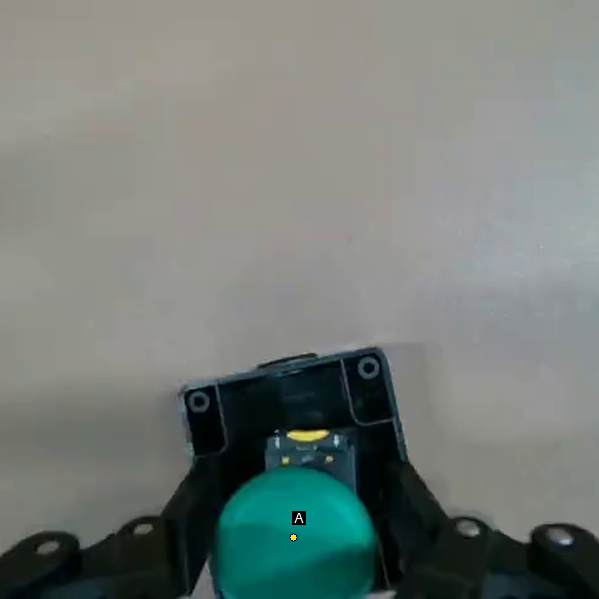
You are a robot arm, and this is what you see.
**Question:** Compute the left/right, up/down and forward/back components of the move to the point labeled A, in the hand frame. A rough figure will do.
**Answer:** Head 0 cm left, 0 cm down and 3 cm back.

